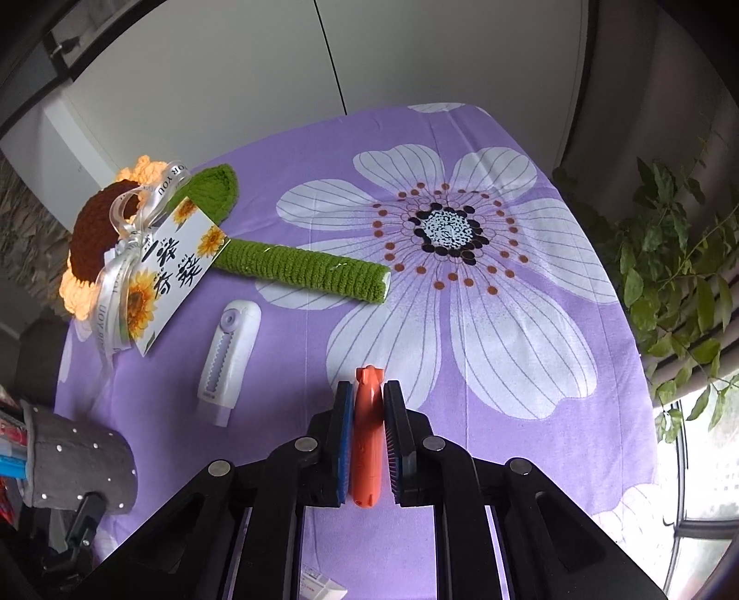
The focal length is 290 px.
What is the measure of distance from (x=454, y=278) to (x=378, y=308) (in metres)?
0.048

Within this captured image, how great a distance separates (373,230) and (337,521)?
175mm

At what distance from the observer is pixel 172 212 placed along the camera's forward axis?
7.44 inches

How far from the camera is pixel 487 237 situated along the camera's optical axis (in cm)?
17.0

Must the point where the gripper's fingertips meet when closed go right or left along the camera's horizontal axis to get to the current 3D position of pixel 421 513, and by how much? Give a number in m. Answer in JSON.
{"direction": "right", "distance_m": 0.025}

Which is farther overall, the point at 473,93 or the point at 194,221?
the point at 473,93

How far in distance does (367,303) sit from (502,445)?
4.17 inches

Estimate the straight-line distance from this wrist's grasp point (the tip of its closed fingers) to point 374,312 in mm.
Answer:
49

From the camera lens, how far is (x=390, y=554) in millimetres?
101

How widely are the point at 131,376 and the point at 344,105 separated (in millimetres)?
533

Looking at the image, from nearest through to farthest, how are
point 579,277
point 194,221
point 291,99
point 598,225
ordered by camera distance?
point 579,277 → point 194,221 → point 598,225 → point 291,99

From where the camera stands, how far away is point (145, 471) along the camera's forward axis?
0.441 feet

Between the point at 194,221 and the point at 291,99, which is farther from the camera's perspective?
the point at 291,99

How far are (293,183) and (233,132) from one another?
1.196 feet

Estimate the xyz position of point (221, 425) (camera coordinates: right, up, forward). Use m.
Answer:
(-0.082, -0.062, 0.137)

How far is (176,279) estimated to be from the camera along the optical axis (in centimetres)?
16.8

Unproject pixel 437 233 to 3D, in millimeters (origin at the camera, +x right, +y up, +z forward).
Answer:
(46, 53, 176)

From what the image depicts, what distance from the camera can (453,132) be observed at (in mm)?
229

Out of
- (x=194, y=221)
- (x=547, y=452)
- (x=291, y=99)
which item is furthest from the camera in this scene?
(x=291, y=99)

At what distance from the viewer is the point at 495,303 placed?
0.150 m

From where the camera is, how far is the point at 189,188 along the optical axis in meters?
0.207

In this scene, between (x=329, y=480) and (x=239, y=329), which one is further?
(x=239, y=329)

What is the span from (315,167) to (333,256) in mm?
130

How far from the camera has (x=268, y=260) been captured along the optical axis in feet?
0.528

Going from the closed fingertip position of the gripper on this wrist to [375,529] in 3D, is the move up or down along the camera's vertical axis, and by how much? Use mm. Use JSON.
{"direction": "down", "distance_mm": 66}

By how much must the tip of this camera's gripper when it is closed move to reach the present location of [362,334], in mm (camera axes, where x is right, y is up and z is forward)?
(-4, 26, 26)

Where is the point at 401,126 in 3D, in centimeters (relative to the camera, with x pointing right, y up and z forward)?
(3.6, 19.6, 24.6)
